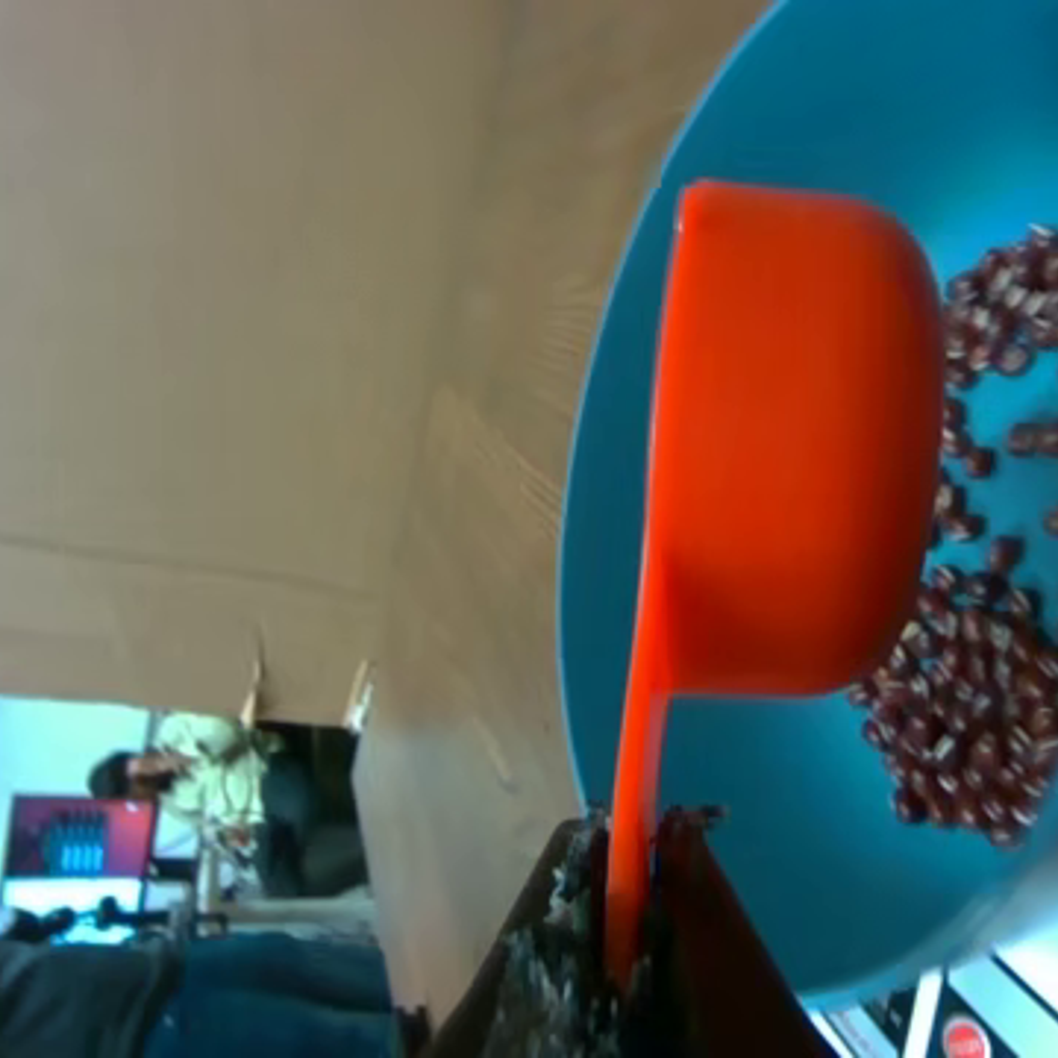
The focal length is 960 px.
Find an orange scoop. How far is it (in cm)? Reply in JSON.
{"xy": [800, 321], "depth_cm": 9.4}
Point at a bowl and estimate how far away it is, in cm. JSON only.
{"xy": [997, 116], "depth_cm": 17.5}
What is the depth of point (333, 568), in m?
0.957
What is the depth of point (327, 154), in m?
0.820
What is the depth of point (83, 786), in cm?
312.5
